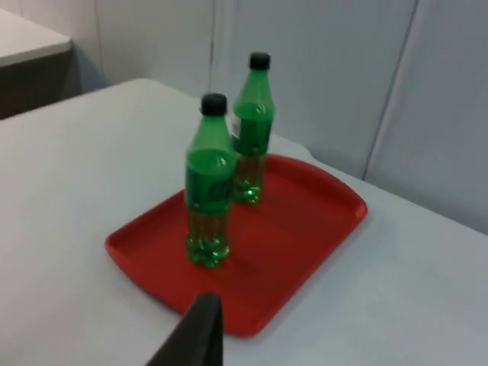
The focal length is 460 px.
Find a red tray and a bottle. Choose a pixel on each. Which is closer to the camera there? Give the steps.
Red tray: pixel (284, 236), depth ≈ 69.7 cm
Bottle: pixel (210, 155), depth ≈ 52.7 cm
Comparison: 52.7 < 69.7
Answer: bottle
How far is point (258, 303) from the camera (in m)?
0.587
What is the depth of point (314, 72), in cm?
84.2
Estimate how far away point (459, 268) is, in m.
0.675
